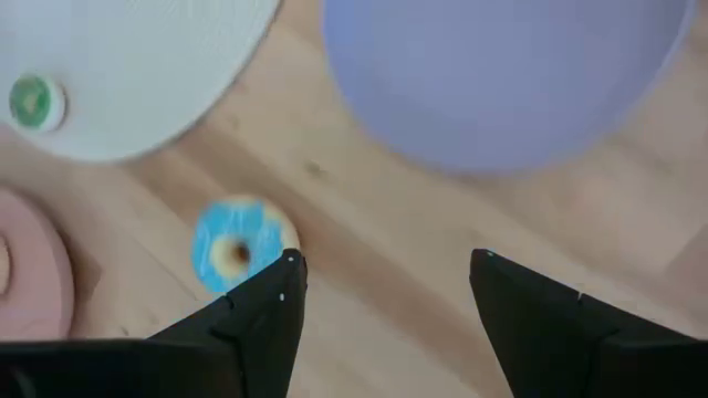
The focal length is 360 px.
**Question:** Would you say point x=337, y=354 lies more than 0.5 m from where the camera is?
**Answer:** no

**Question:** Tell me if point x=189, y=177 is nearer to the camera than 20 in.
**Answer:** yes

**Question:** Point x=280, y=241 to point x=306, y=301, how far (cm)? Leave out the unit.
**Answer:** 5.6

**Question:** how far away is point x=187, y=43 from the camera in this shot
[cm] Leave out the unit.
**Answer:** 28.4

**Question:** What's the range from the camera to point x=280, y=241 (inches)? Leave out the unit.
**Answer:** 9.6

